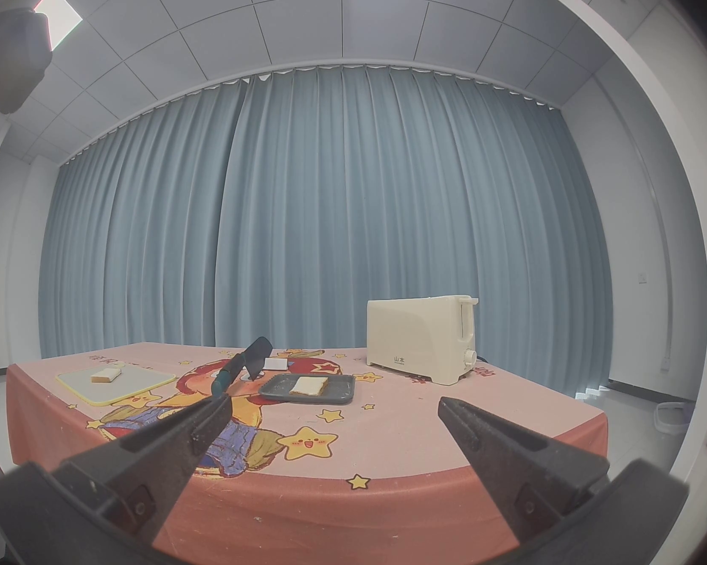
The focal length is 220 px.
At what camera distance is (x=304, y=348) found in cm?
119.9

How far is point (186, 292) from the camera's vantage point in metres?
1.188

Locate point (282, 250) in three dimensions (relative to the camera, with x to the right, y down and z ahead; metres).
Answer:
(-0.404, -0.185, 1.234)

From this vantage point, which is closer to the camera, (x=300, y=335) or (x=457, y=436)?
(x=457, y=436)

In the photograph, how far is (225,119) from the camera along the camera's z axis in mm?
1314

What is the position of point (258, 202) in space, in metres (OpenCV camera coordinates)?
(-0.582, -0.500, 1.260)

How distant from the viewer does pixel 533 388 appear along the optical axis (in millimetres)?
291

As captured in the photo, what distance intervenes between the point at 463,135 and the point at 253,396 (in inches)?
76.25

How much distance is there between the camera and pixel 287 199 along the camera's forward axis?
50.29 inches

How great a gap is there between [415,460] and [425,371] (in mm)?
228

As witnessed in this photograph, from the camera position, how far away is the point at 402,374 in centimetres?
43.7

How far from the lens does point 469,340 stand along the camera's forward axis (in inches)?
15.81

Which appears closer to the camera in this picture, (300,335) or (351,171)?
(300,335)

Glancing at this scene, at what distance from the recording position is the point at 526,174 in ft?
4.494

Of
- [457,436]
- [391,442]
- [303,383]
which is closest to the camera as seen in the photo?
[457,436]

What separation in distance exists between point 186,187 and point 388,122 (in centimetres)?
150.3

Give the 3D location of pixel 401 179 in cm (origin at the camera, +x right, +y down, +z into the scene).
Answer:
(30.9, -65.0, 132.5)

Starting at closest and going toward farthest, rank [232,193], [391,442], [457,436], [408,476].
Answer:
[457,436]
[408,476]
[391,442]
[232,193]

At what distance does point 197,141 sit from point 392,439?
6.841 ft

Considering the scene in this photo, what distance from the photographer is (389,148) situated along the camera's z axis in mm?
1345

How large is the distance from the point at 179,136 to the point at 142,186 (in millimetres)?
512

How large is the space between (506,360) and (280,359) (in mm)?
1431

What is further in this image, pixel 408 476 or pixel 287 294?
pixel 287 294
